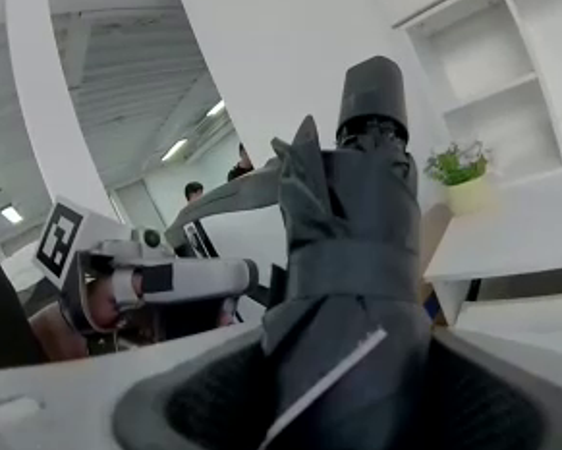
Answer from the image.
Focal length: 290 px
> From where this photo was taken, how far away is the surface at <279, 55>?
Around 1.217 metres
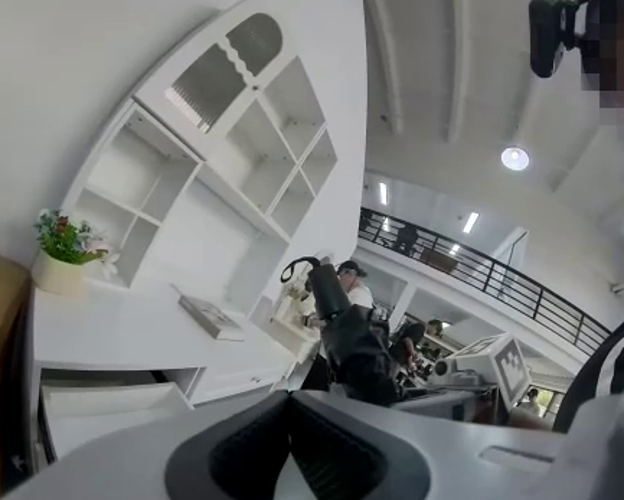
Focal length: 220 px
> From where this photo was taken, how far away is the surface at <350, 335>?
Around 0.179 metres
